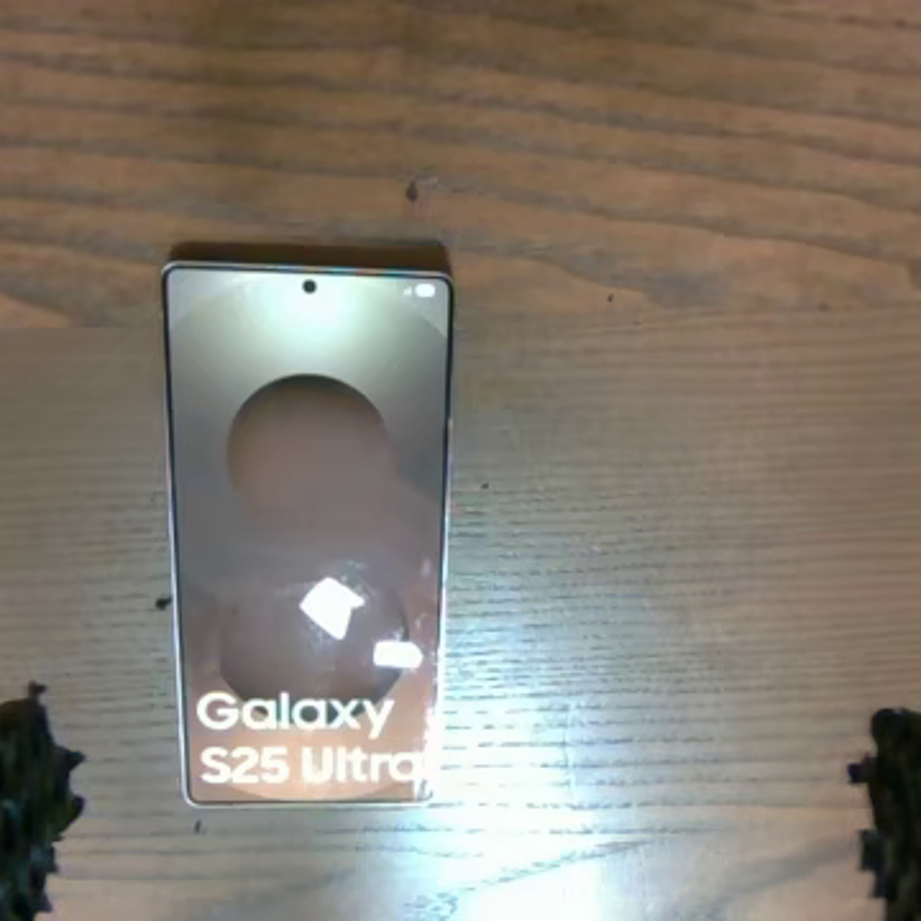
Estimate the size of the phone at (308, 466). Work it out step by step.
True span ~ 16.7 cm
Edges: (308, 246), (308, 802)
Span in the image = 802 - 246 = 556 px
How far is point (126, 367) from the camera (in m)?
0.23
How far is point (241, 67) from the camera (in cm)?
21.3
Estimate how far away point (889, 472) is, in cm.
26.1
